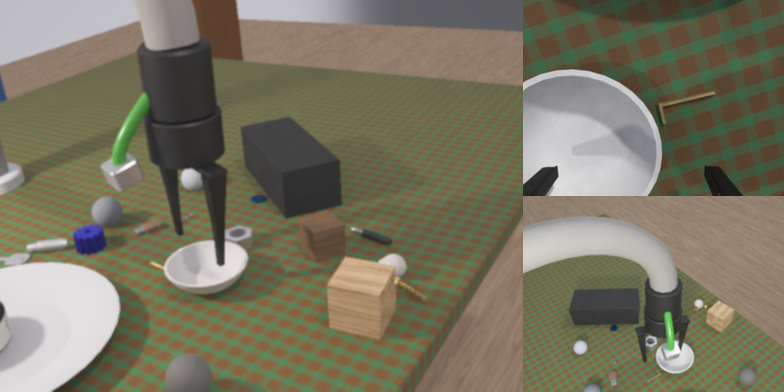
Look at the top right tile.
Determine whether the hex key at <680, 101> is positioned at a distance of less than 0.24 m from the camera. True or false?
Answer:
True.
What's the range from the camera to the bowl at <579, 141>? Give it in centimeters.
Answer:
Close to 13.5 cm.
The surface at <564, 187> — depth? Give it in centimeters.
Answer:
It's 13.5 cm away.
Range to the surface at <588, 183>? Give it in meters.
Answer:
Looks like 0.139 m.
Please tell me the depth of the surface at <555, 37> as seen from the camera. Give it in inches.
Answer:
That's 4.9 in.
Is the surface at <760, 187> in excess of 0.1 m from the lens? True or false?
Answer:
True.
